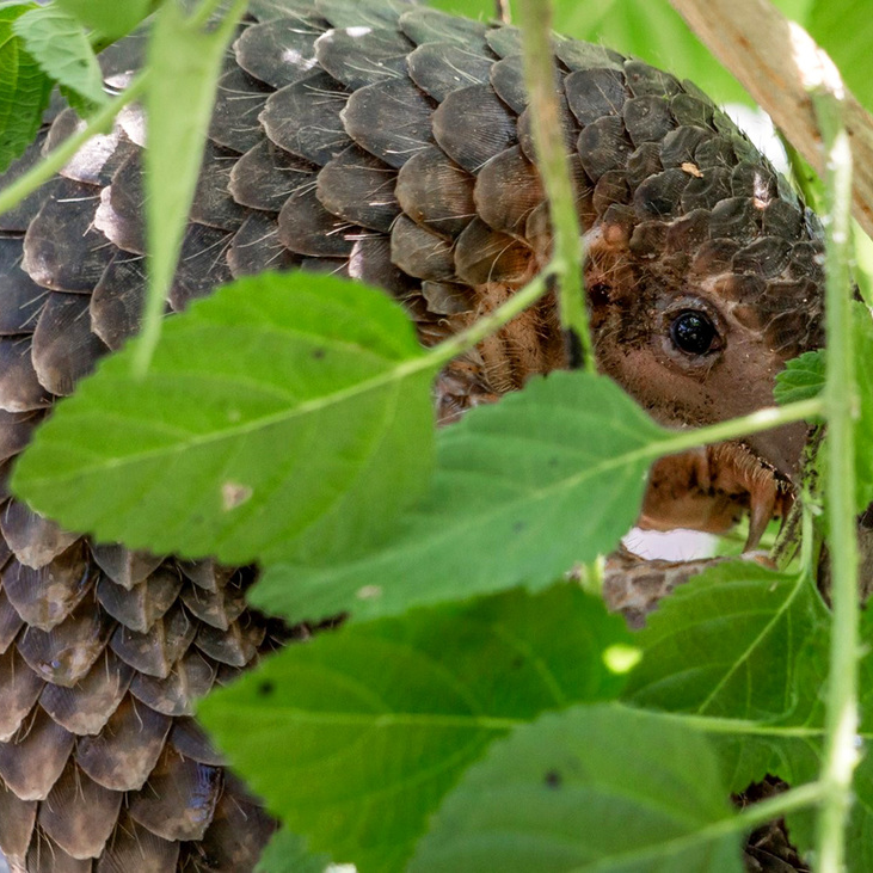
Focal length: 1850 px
Q1. Measure the blurred leaf near 245,429 for me, longest side.
A1. approx. 6.1 centimeters

Q2. How far is the blurred leaf near 245,429 from me, looking through this camera?
A2. approx. 26.2 centimeters

